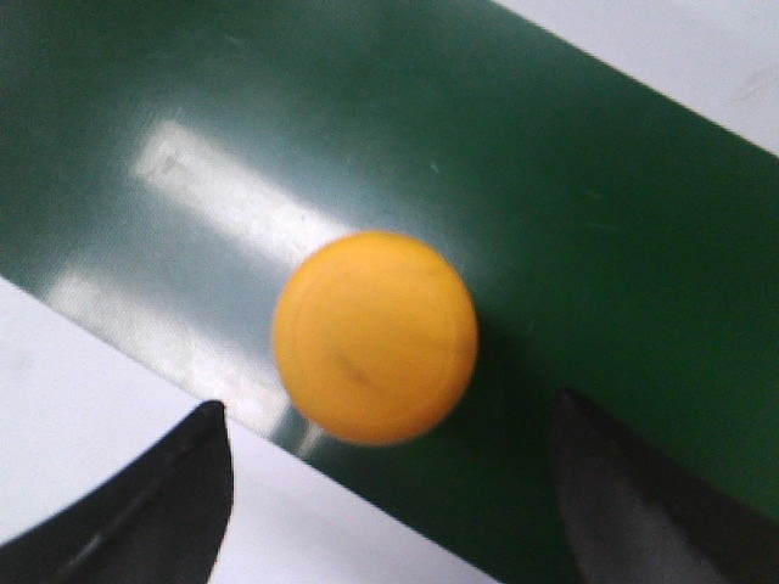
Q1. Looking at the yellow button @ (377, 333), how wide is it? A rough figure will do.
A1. 38 millimeters

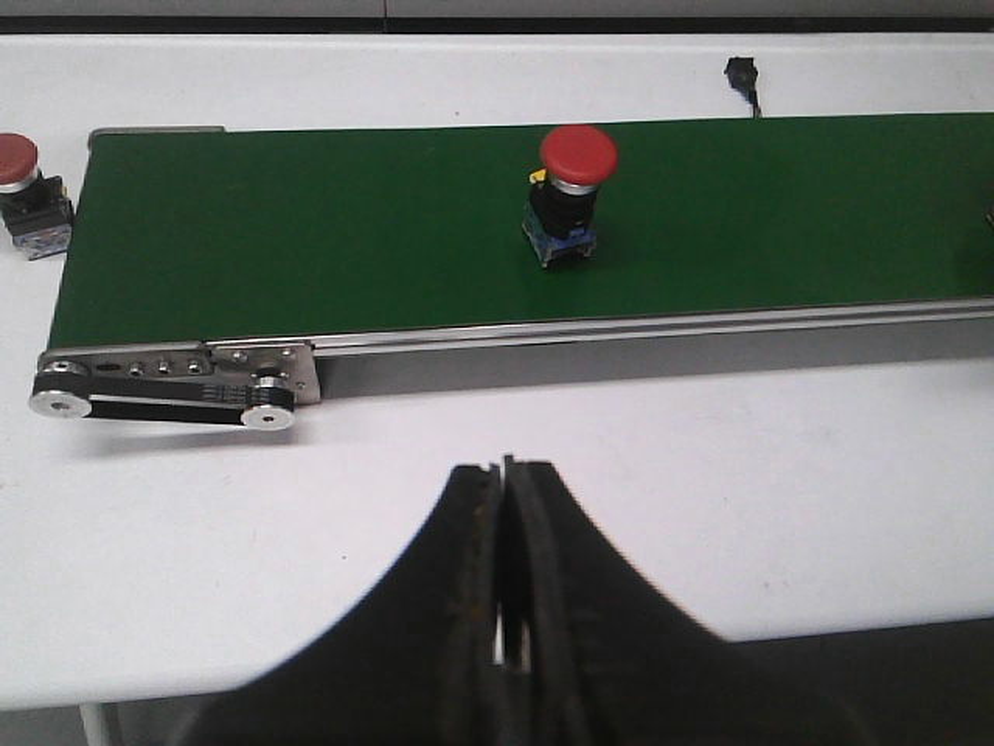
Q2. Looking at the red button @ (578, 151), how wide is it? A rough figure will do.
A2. 37 millimeters

